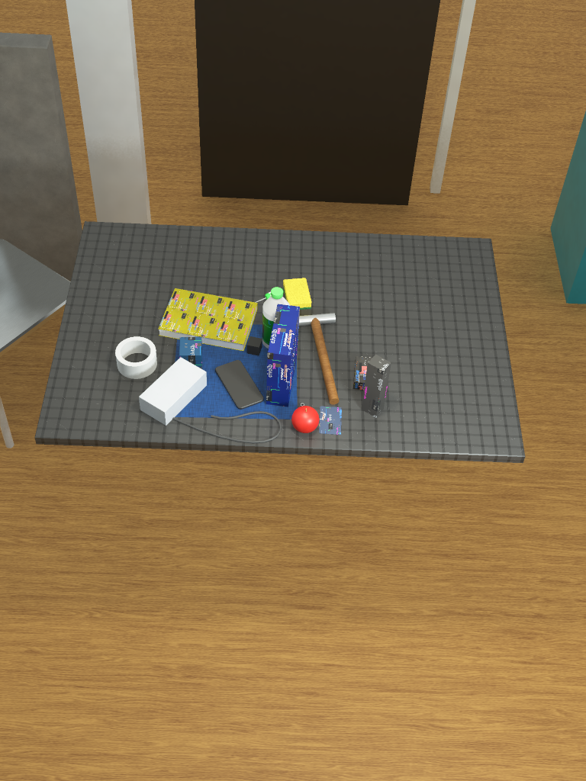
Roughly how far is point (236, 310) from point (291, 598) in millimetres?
999

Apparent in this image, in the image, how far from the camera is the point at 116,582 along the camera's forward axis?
10.529 feet

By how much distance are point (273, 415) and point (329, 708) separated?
98.8 cm

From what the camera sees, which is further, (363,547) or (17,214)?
(17,214)

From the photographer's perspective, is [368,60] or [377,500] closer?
[377,500]

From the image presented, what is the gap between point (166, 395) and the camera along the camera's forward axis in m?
2.484

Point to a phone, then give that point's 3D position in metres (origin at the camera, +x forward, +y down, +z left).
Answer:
(239, 384), at (2.573, -0.014, 0.136)

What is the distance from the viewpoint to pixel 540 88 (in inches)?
199.48

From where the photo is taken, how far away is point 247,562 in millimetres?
3273

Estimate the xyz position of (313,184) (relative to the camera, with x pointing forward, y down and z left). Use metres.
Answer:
(4.363, -0.883, -0.086)

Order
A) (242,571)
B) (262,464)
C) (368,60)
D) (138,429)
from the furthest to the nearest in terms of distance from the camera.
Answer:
(368,60)
(262,464)
(242,571)
(138,429)

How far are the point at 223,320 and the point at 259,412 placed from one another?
1.013 feet

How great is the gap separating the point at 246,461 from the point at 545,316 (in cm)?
137.5

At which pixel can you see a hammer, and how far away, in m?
(322, 350), 2.636 m

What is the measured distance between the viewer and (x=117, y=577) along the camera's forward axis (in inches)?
126.76

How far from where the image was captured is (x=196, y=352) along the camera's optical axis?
2574mm

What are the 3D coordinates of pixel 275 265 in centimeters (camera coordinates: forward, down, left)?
(287.3, -35.3, 5.1)

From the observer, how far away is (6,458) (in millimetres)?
3499

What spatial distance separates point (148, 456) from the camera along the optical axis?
352.7 cm
